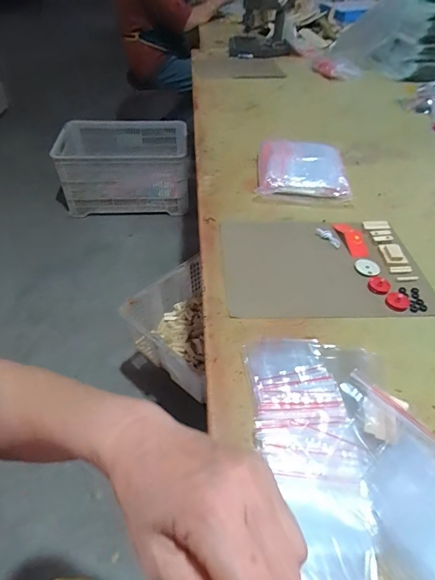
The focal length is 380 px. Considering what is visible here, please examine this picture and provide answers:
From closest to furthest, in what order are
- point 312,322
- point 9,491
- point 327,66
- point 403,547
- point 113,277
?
point 403,547, point 312,322, point 9,491, point 327,66, point 113,277

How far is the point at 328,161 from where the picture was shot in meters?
0.74

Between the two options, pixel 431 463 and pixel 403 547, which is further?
pixel 431 463

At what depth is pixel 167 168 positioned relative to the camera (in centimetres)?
199.9

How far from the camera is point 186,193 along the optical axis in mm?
2095

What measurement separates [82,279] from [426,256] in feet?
5.48

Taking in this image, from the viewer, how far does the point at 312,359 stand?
42.8 centimetres

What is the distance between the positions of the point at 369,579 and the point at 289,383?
6.79 inches

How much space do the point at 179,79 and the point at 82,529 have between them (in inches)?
94.56

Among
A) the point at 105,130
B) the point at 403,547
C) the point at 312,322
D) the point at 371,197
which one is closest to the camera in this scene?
the point at 403,547

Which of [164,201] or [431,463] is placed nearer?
[431,463]

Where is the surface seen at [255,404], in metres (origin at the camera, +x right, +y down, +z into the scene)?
(0.039, 0.117, 0.384)

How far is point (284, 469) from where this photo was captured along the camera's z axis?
333 mm

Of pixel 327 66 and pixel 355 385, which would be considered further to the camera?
pixel 327 66

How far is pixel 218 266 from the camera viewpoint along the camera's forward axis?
546mm

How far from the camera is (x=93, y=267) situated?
1955 mm

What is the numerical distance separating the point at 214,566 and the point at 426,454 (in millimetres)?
271

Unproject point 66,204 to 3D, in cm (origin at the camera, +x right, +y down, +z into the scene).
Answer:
(-81.1, -46.0, 201.8)

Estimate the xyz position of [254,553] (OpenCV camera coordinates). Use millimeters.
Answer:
(16, 116, 166)

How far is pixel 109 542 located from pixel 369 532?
0.86 m

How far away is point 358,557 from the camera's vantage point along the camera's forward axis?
293 millimetres

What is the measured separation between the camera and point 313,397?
1.288 feet

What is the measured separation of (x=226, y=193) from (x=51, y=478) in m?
0.88
